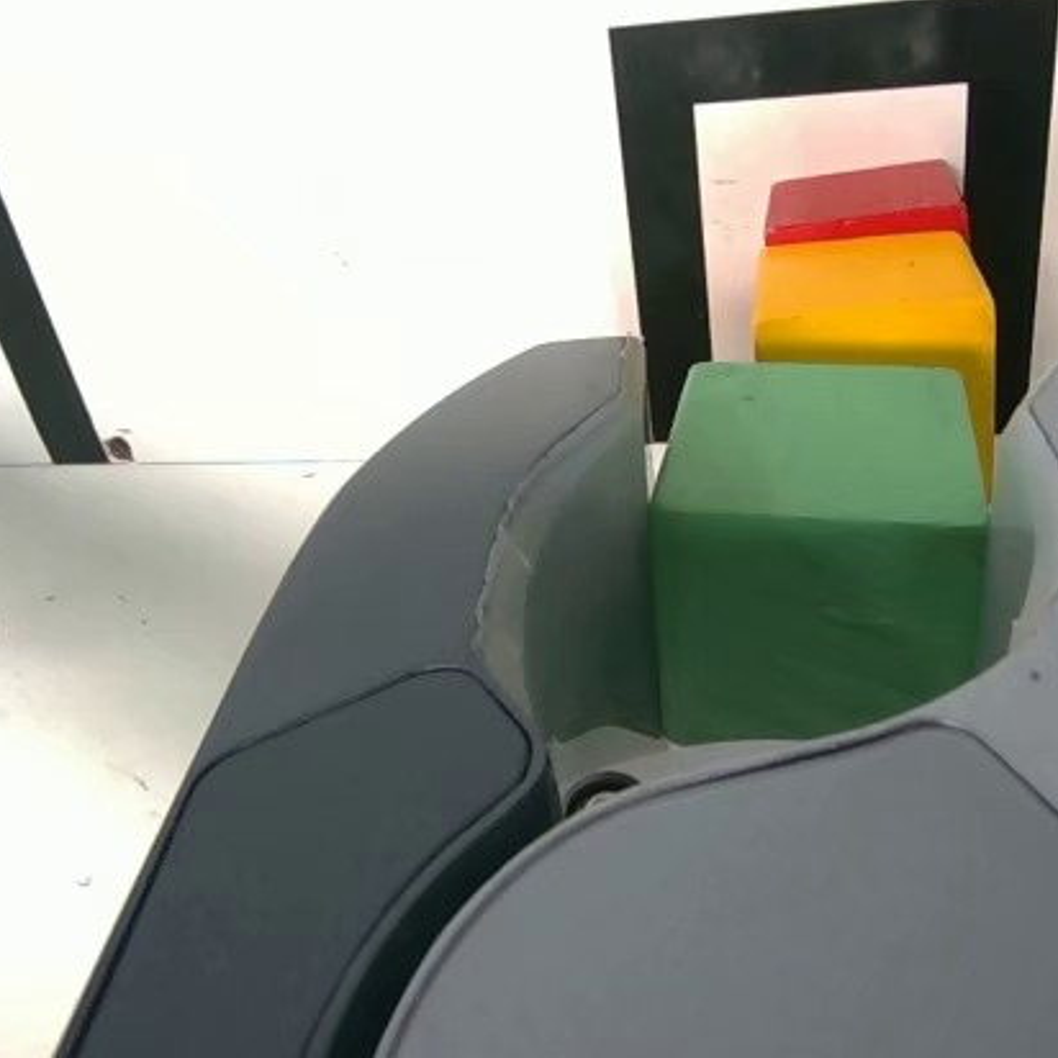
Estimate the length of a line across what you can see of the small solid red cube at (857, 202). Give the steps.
Actual size ≈ 4.1 cm
Edge pixels: (770, 206), (962, 198)
Size in pixels = √((962 − 770)² + (206 − 198)²) = 192 px
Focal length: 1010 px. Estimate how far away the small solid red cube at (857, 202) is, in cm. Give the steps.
Depth = focal length × actual size / size in pixels = 1010 × 4.1 / 192 = 21.6 cm
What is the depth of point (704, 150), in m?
0.236
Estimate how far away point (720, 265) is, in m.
0.248
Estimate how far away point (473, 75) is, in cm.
23.5
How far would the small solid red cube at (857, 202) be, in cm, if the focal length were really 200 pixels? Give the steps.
Depth = focal length × actual size / size in pixels = 200 × 4.1 / 192 = 4.3 cm
